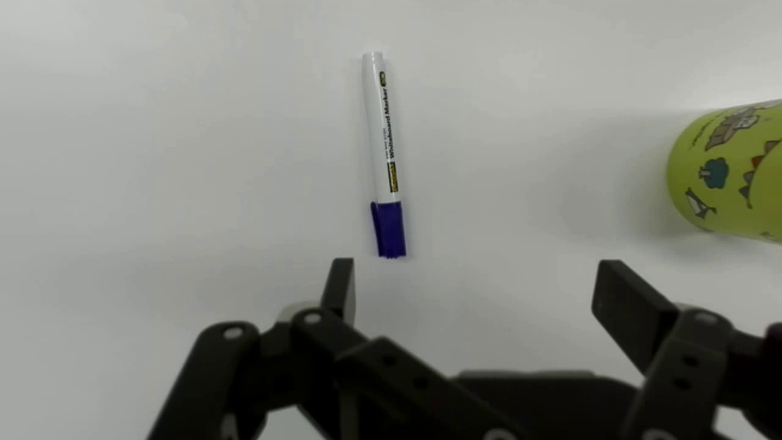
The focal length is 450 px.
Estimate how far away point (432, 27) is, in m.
0.279
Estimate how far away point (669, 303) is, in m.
0.126
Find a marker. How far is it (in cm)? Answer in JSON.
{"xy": [387, 205], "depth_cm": 28.9}
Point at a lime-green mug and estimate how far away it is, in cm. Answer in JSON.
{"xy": [726, 154], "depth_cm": 25.0}
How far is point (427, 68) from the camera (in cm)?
28.3
